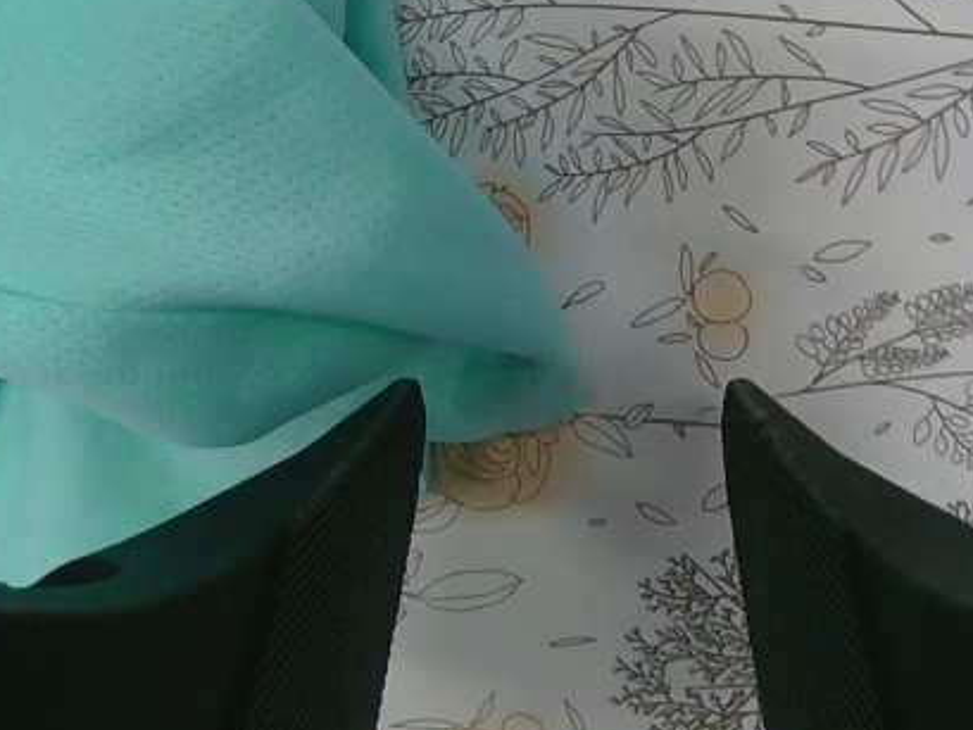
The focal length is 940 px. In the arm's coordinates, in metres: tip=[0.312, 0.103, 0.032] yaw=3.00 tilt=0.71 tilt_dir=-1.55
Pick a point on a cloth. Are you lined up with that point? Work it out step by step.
Cloth: at (141, 222)
Where the gripper would land if lowered straight down: (585, 371)
Offset right in the image ≈ -0.039 m
Offset up in the image ≈ 0.034 m
Image right, in the arm's axes = (cos(yaw), sin(yaw)) = (cos(3.00), sin(3.00)) = (-0.990, 0.141)
Image up, in the arm's axes = (-sin(yaw), cos(yaw)) = (-0.141, -0.990)
Move = offset right × image right + offset up × image up = -0.039 × (-0.990, 0.141) + 0.034 × (-0.141, -0.990) = (0.034, -0.039) m
Target = tip + move = (0.312, 0.103) + (0.034, -0.039) = (0.346, 0.064) m
Distance to move = √(0.034² + (-0.039)²) = 0.052 m
Lined up (within 0.02 m)? 0.052 ≥ 0.02, so no
